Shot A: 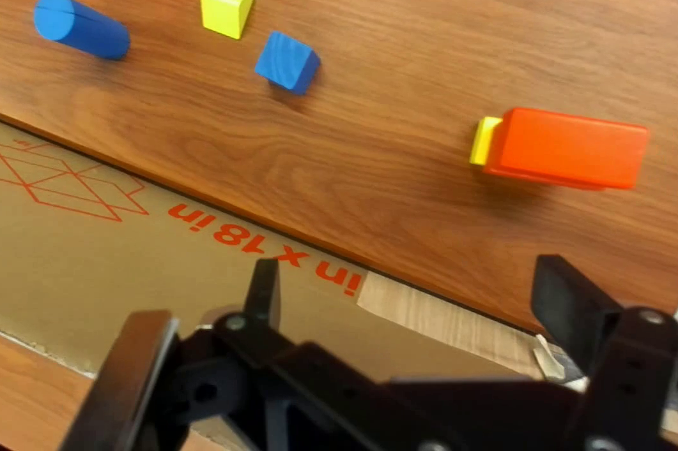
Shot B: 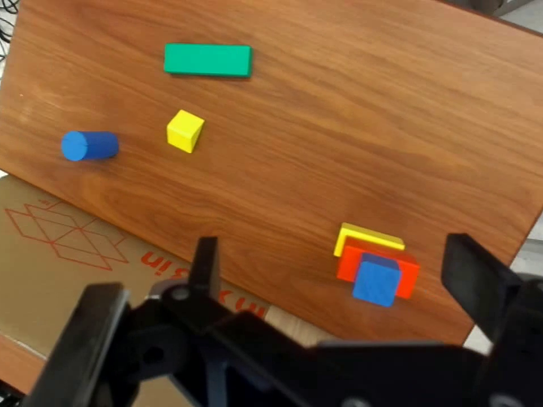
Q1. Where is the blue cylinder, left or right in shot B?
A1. left

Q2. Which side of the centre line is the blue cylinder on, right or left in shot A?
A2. left

